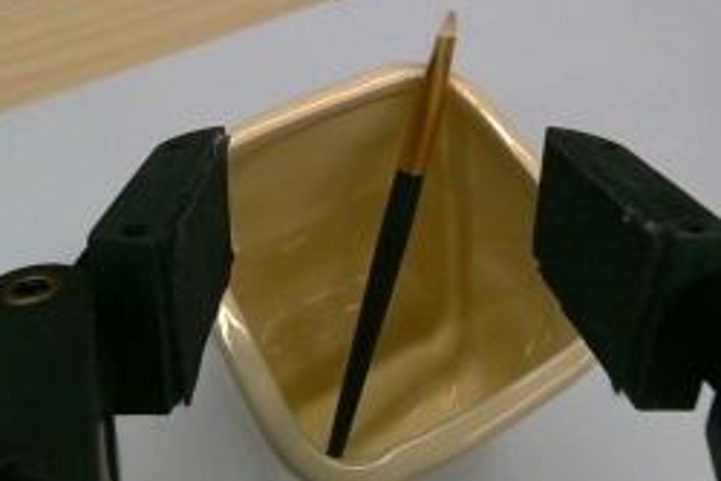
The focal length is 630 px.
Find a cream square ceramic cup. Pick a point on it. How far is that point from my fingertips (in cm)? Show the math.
Where the fingertips would meet: at (373, 151), depth ≈ 10.8 cm
Cream square ceramic cup: at (483, 352), depth ≈ 20.7 cm
Ahead = object depth - fingertip depth = 20.7 - 10.8 = 9.9 cm
Right of the fingertips ≈ 4.0 cm
Down from the fingertips ≈ 6.2 cm
Straight-line distance = √(ahead² + right² + down²) = √(9.9² + 4.0² + 6.2²) = 12.3 cm
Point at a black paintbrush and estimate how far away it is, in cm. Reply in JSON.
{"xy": [428, 105], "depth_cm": 15.2}
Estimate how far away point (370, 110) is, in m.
0.16
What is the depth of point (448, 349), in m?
0.23
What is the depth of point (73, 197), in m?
0.26
